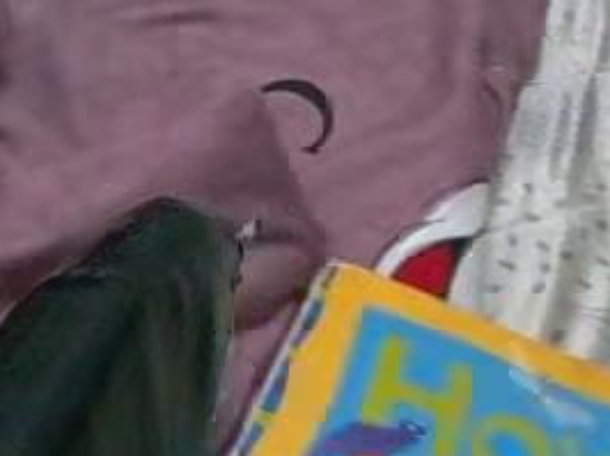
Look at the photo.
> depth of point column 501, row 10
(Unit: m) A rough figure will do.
Around 0.52 m.
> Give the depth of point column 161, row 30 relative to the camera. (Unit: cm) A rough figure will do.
Maybe 46 cm.
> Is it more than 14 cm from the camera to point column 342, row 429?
Yes
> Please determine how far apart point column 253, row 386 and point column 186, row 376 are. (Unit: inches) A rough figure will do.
Roughly 10 in in a straight line.
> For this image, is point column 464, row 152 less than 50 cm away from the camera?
Yes
